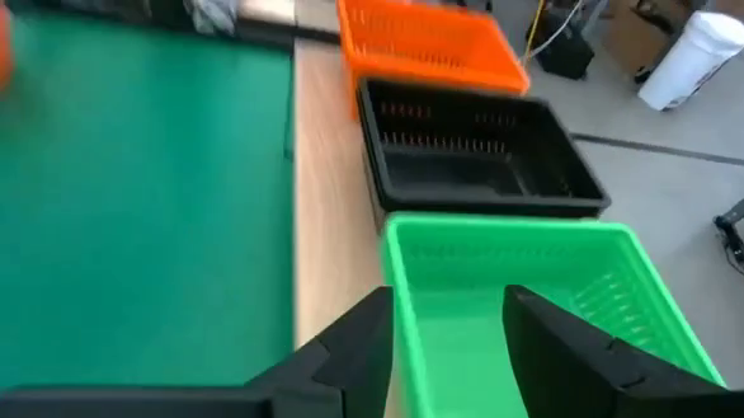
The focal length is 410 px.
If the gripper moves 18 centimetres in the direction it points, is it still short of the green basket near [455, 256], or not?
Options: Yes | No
No
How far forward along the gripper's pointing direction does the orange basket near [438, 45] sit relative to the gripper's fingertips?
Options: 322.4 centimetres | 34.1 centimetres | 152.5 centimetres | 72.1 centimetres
34.1 centimetres
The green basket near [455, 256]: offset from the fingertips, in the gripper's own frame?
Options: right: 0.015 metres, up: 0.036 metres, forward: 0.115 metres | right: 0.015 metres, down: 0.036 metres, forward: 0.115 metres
right: 0.015 metres, down: 0.036 metres, forward: 0.115 metres
